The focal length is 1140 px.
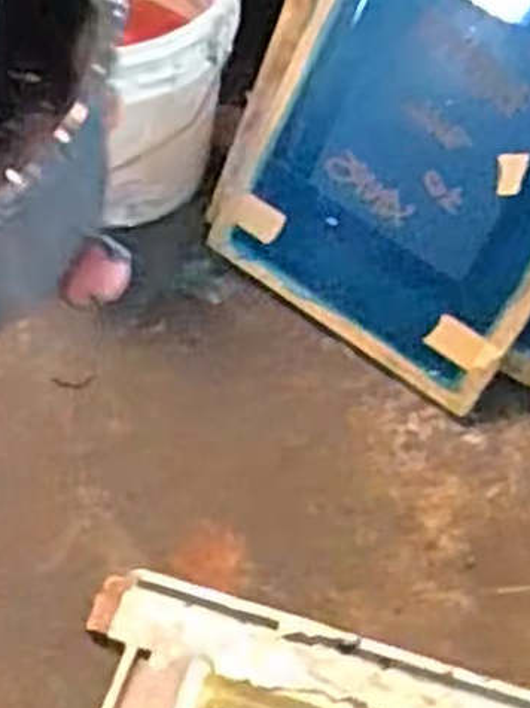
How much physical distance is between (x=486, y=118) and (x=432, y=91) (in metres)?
0.079

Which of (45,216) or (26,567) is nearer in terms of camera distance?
(45,216)

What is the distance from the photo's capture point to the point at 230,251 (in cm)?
153.7

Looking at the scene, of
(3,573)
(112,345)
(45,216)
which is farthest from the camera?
(112,345)

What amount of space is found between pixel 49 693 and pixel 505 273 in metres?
0.719

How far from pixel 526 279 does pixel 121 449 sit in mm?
541

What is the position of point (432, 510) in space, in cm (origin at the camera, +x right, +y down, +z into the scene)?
(20.2, 18.9, 137.8)

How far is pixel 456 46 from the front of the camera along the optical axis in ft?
4.464

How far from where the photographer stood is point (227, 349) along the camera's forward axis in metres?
1.497

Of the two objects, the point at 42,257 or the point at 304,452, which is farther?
the point at 304,452

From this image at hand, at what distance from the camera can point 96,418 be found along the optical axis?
1446 mm

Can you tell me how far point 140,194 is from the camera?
1532mm

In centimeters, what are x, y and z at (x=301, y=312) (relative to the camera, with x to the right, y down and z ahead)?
(4.8, -5.5, 150.9)

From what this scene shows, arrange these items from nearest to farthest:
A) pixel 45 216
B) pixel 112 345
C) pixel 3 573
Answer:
1. pixel 45 216
2. pixel 3 573
3. pixel 112 345

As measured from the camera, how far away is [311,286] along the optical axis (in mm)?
1504

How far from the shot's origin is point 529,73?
51.45 inches

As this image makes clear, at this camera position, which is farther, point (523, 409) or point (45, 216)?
point (523, 409)

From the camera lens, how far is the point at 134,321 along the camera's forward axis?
1507 millimetres

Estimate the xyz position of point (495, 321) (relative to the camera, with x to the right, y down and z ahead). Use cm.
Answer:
(28.1, -4.0, 139.1)

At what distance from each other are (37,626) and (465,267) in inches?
26.18

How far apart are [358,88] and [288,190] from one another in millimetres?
163

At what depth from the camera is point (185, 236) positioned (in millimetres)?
1605
